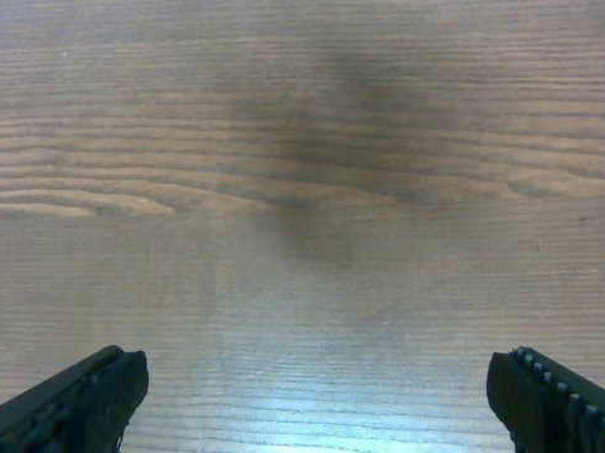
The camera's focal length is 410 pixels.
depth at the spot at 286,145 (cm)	30.6
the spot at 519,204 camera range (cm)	28.2
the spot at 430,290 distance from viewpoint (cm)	27.7
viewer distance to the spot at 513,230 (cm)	27.9
